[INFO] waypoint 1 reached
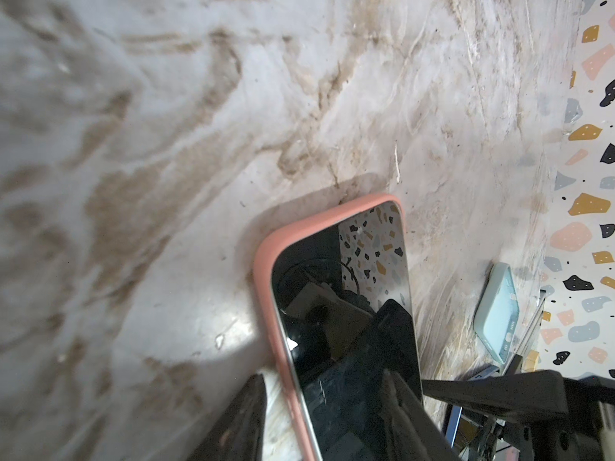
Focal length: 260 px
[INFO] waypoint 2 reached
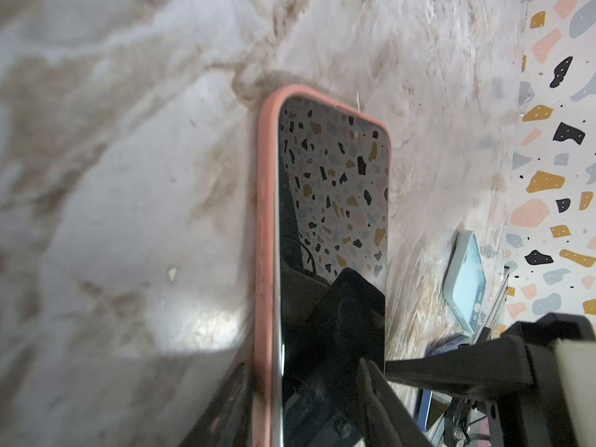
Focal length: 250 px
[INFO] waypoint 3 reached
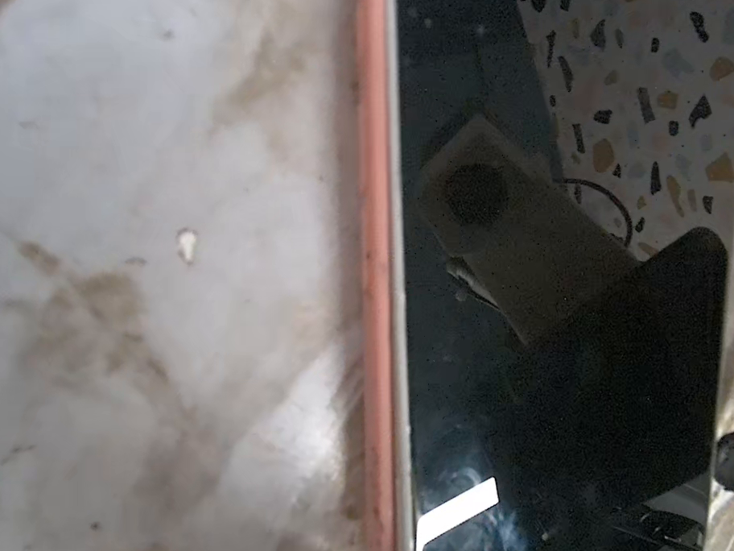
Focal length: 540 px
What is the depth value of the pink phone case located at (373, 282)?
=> 9.1 centimeters.
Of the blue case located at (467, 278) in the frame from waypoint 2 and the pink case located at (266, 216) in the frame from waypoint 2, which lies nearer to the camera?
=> The pink case.
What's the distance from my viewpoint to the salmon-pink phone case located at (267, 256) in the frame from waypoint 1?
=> 8.5 centimeters.
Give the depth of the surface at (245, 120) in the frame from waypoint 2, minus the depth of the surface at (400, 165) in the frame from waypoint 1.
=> -4.8 centimeters.
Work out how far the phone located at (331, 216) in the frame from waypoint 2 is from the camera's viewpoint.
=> 11.0 centimeters.
